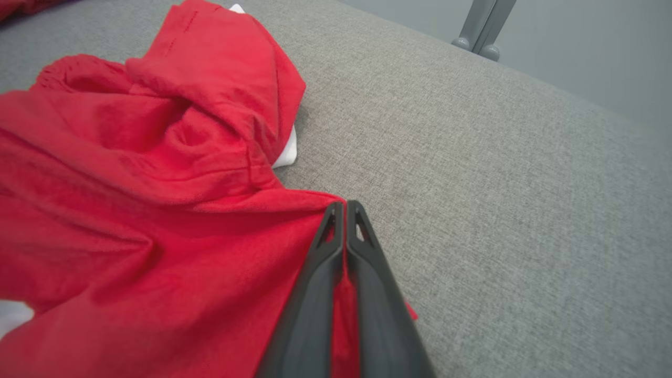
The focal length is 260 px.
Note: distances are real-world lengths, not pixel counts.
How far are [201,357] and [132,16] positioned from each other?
31.0 centimetres

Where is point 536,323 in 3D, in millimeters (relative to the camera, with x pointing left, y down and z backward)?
(-93, 63, -116)

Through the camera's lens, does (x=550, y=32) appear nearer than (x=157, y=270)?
No

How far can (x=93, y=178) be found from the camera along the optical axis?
0.295ft

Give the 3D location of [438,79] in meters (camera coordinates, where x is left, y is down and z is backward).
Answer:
(-0.084, -0.088, -0.211)

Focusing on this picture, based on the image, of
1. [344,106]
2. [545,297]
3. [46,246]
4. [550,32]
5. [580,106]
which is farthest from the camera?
[550,32]

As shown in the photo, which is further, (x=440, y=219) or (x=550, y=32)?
(x=550, y=32)

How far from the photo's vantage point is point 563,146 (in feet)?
0.587

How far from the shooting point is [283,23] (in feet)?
0.789

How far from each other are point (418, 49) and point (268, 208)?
21.9cm

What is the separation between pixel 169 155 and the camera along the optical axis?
105 millimetres

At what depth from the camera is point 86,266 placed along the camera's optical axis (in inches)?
3.57

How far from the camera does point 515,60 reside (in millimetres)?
490

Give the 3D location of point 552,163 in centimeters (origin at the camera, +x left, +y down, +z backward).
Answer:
(-14.4, -1.6, -16.8)

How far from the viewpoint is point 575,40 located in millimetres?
417

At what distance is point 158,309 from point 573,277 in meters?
0.188

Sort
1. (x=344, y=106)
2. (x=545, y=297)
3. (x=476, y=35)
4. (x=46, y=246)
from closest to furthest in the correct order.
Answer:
(x=46, y=246) < (x=545, y=297) < (x=344, y=106) < (x=476, y=35)

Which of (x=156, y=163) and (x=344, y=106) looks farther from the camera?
(x=344, y=106)

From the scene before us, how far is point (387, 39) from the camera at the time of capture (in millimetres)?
244

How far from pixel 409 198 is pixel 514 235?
5.9cm

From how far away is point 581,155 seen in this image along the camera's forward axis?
0.176 meters

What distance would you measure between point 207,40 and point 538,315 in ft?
0.687

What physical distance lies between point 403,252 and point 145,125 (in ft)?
0.434
